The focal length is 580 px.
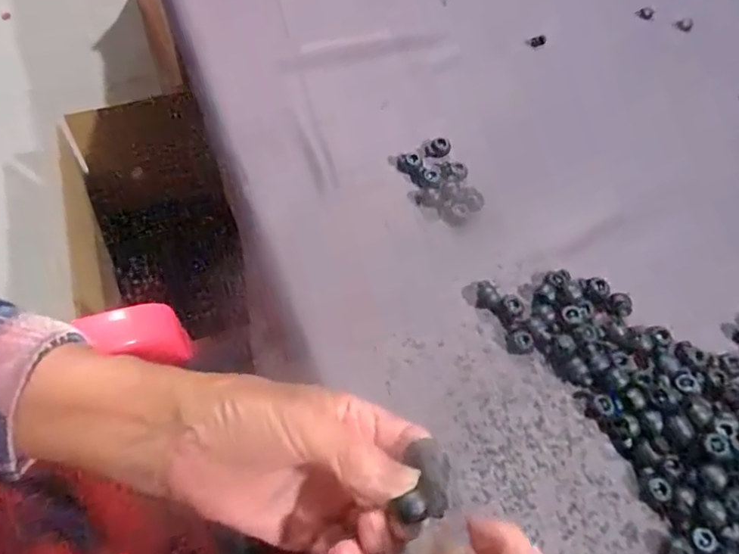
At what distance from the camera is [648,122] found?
60.1cm

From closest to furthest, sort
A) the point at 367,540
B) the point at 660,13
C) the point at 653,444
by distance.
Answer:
the point at 367,540 → the point at 653,444 → the point at 660,13

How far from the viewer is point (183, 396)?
262 millimetres

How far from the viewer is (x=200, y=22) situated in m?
0.55

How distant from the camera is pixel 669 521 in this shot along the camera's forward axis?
13.82 inches

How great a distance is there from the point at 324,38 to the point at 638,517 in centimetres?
42.6

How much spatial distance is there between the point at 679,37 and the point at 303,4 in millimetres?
365

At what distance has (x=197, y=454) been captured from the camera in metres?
0.26

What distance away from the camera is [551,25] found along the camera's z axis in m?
0.54

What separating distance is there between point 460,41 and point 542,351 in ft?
0.92

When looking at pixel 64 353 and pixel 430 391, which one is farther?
pixel 430 391

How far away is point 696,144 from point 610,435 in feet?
1.25

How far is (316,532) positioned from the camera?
10.65 inches

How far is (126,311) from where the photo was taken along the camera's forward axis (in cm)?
40.4

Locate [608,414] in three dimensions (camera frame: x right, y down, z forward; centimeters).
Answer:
(14.0, 8.0, 37.0)

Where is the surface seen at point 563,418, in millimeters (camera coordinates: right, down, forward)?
(116, 85, 376)

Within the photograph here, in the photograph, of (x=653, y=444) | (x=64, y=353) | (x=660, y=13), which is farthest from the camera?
(x=660, y=13)

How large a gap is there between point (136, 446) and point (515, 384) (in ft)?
0.76

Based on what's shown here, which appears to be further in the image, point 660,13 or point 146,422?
point 660,13

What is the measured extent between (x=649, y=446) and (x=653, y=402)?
0.086 ft

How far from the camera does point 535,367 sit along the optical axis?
1.275ft

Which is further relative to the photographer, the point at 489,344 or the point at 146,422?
the point at 489,344

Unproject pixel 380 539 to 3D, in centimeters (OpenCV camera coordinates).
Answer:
(0.2, 10.4, 24.5)
